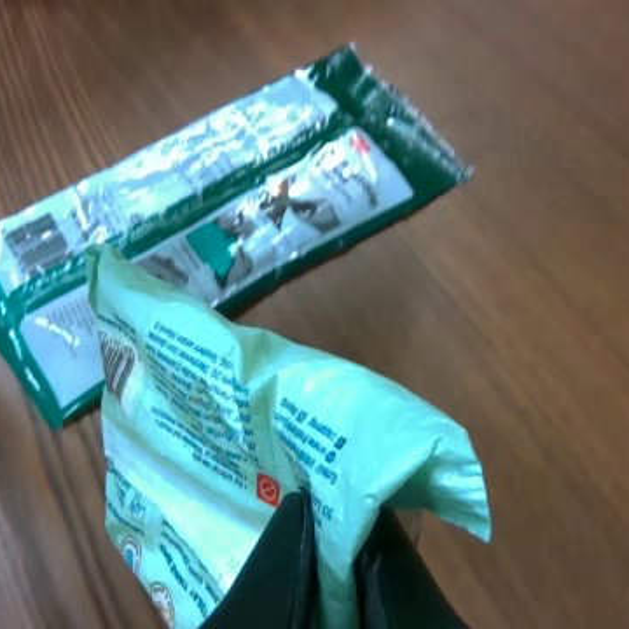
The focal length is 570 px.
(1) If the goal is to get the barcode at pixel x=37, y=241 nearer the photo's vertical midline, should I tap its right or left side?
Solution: left
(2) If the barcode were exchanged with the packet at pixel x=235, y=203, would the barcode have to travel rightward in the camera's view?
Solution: yes
